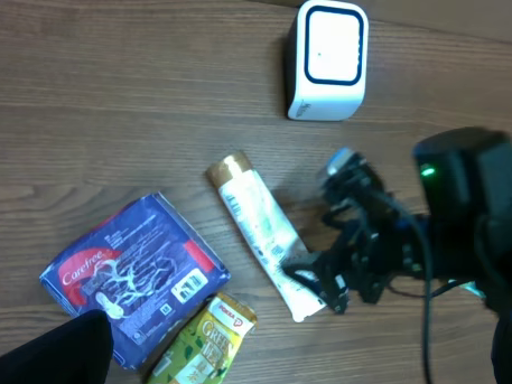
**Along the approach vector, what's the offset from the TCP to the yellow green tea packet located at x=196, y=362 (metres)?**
0.185 m.

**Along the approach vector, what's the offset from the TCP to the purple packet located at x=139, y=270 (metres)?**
0.212 m.

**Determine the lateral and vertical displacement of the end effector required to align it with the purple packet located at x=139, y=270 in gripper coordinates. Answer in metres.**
Move the gripper 0.150 m left and 0.139 m down.

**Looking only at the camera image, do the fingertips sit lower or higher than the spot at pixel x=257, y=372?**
In the camera image, the fingertips appear higher than the spot at pixel x=257, y=372.

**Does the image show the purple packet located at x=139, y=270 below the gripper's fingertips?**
No.

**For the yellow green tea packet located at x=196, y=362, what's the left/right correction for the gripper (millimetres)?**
Probably 100 mm left.

